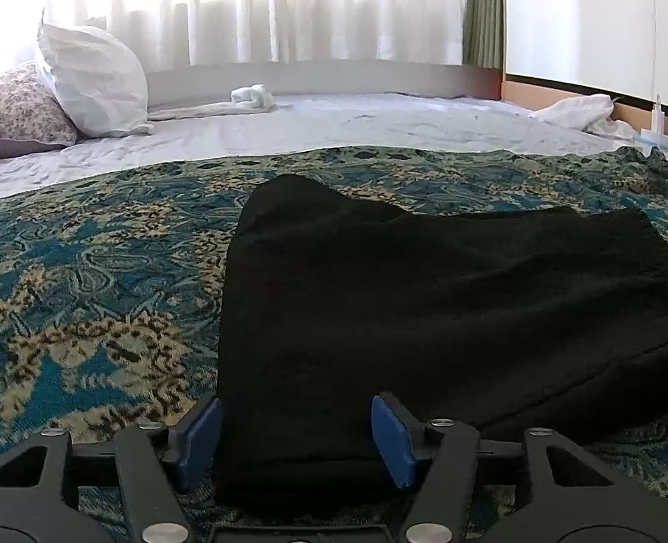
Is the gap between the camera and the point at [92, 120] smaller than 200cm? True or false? true
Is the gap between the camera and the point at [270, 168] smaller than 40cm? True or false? false
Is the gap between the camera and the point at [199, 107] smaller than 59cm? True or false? false
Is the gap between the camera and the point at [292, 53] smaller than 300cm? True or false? true
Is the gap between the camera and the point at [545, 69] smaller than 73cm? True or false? false
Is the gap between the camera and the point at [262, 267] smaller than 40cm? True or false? true
